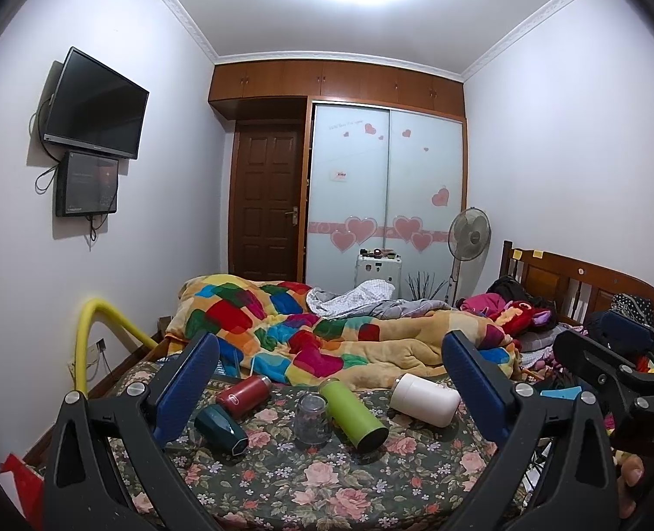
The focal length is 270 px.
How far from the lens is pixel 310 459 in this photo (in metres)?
0.37

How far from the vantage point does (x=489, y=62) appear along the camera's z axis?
4.728 feet

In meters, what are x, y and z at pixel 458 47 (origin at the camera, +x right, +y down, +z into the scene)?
(1.109, -1.830, 1.467)

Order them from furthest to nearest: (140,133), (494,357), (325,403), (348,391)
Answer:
(140,133) > (494,357) > (348,391) > (325,403)

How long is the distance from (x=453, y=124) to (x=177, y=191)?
2.56 meters

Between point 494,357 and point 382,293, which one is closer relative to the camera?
point 494,357

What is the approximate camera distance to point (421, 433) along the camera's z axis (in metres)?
0.42

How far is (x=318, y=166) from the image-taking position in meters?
2.23

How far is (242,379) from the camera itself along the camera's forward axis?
0.70 m

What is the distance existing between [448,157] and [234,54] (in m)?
2.33

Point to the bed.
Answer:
(330,493)

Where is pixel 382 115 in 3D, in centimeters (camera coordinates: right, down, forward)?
(50.8, -136.6, 212.1)

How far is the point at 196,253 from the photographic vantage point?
7.565 feet

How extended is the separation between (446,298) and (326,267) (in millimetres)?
1141

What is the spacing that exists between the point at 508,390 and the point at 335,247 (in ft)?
7.57

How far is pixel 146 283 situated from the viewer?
1.50 meters

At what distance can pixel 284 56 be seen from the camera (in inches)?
75.67

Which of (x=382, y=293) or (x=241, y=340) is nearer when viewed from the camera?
(x=241, y=340)
